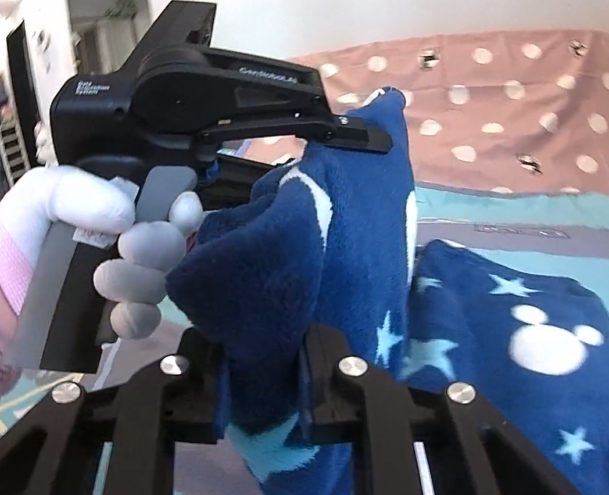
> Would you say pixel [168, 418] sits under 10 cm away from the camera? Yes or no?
yes
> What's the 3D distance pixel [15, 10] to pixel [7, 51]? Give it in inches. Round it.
20 in
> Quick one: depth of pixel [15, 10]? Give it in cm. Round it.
219 cm
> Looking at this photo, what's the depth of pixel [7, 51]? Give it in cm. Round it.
248 cm
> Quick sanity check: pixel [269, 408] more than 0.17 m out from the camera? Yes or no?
no
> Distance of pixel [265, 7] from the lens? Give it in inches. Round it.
53 in
